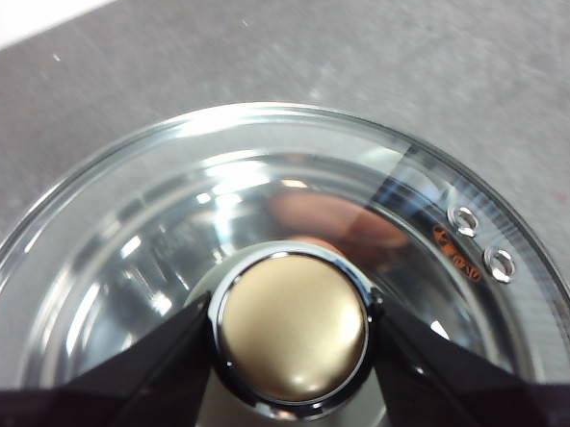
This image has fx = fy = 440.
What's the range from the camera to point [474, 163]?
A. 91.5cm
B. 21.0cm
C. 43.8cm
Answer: C
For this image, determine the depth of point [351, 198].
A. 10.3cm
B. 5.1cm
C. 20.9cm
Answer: C
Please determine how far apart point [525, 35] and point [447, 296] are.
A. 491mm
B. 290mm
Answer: A
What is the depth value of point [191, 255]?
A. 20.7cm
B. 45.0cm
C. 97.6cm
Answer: A
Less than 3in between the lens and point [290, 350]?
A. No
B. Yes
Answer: A
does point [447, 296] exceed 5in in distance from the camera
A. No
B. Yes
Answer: B
